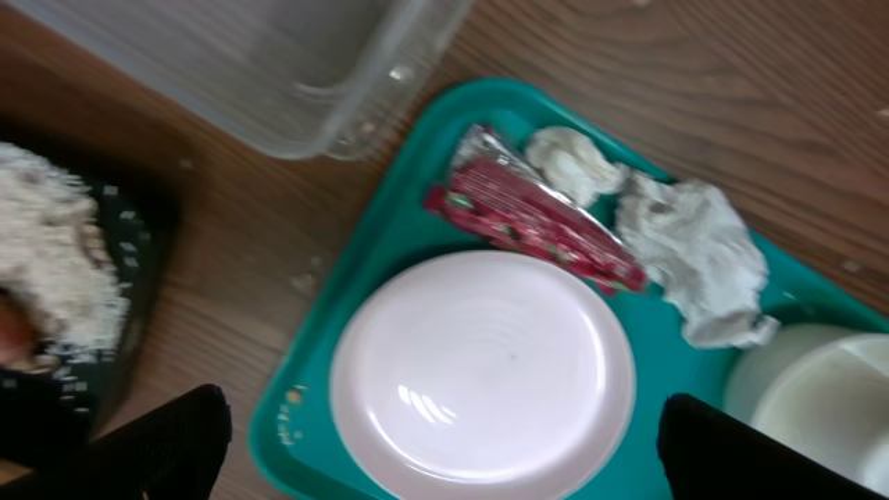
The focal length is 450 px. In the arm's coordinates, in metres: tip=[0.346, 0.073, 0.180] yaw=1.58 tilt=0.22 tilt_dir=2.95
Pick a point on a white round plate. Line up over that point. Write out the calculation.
White round plate: pixel (482, 374)
Going straight down, the gripper lands at: (431, 234)
Error right in the picture ≈ 0.034 m
Error up in the picture ≈ -0.092 m
Picture right, in the arm's axes = (cos(yaw), sin(yaw)) = (cos(1.58), sin(1.58)) = (-0.009, 1.000)
Picture up, in the arm's axes = (-sin(yaw), cos(yaw)) = (-1.000, -0.009)
Move = error right × picture right + error up × picture up = 0.034 × (-0.009, 1.000) + (-0.092) × (-1.000, -0.009) = (0.092, 0.035) m
Goal = tip + move = (0.346, 0.073) + (0.092, 0.035) = (0.438, 0.108) m
Length of the move = √(0.092² + 0.035²) = 0.098 m
Lined up before the move (within 0.02 m)? 0.098 ≥ 0.02, so no
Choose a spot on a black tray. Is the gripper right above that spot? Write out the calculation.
Black tray: pixel (53, 410)
Going straight down, the gripper lands at: (431, 234)
Error right in the picture ≈ -0.251 m
Error up in the picture ≈ -0.123 m
Picture right, in the arm's axes = (cos(yaw), sin(yaw)) = (cos(1.58), sin(1.58)) = (-0.009, 1.000)
Picture up, in the arm's axes = (-sin(yaw), cos(yaw)) = (-1.000, -0.009)
Move = error right × picture right + error up × picture up = -0.251 × (-0.009, 1.000) + (-0.123) × (-1.000, -0.009) = (0.125, -0.250) m
Goal = tip + move = (0.346, 0.073) + (0.125, -0.250) = (0.471, -0.177) m
Length of the move = √(0.125² + (-0.250)²) = 0.280 m
Lined up (within 0.02 m)? 0.280 ≥ 0.02, so no
